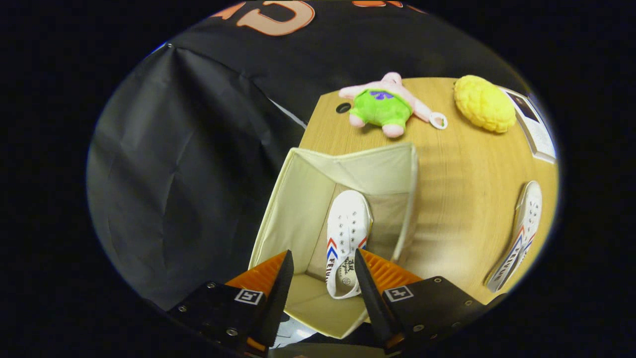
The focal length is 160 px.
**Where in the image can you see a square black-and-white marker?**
(248, 296)

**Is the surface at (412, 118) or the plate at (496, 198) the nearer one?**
not found

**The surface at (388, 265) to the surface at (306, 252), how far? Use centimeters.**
22.8 cm

